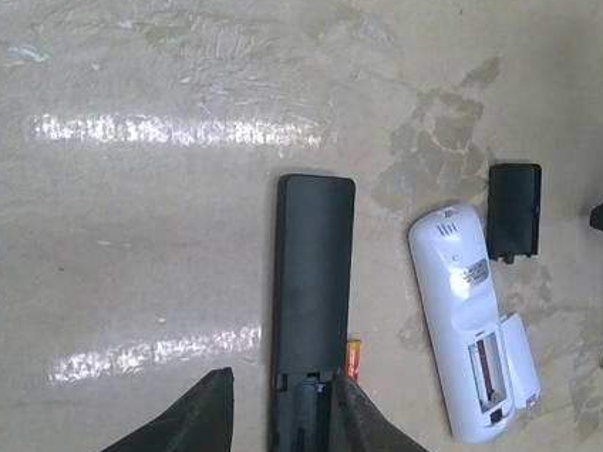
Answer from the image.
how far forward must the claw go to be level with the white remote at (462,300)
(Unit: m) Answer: 0.115
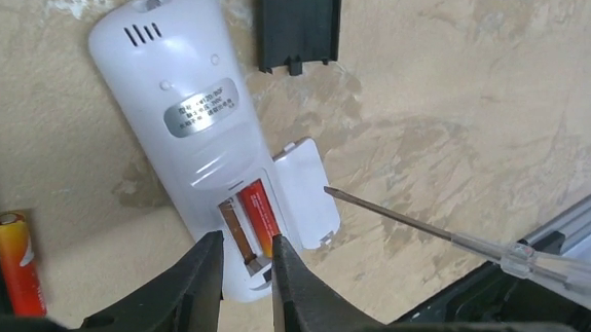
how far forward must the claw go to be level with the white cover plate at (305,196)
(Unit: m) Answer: 0.046
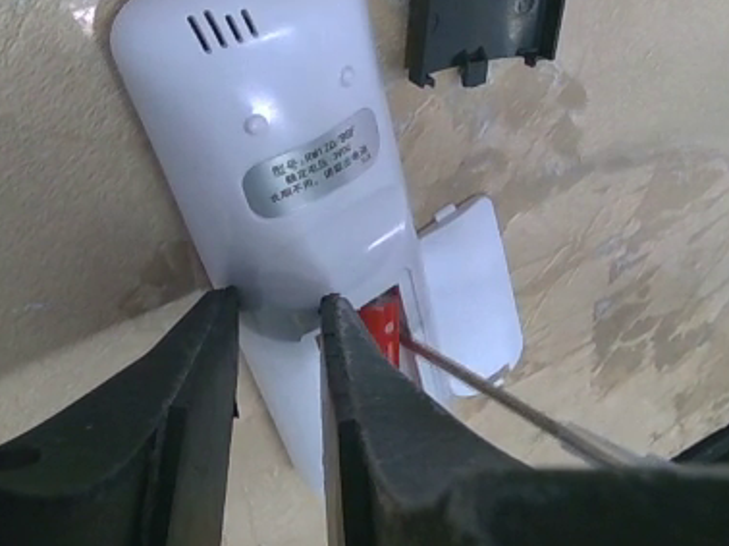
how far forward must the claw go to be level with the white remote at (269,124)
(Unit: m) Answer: 0.009
